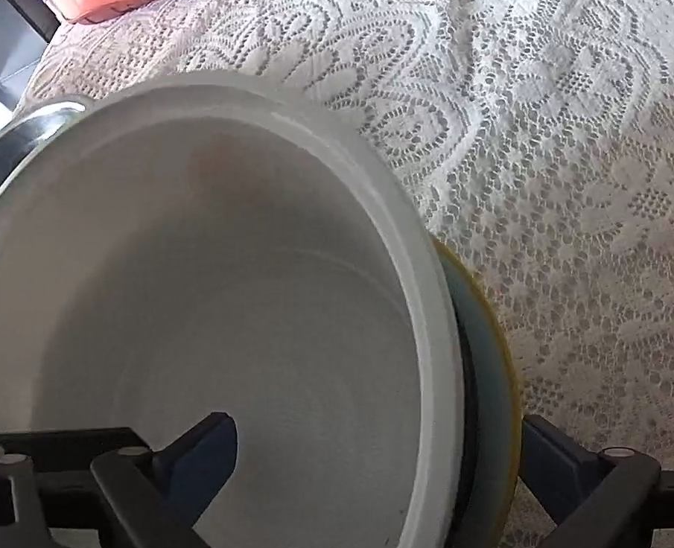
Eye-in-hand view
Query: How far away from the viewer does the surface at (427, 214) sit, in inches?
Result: 9.1
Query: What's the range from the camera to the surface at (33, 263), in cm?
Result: 13.0
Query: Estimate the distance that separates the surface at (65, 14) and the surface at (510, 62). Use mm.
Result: 407
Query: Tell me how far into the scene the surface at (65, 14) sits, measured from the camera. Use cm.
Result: 43.1
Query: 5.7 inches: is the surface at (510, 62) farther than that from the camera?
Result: Yes.
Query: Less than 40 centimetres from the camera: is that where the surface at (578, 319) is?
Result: Yes.
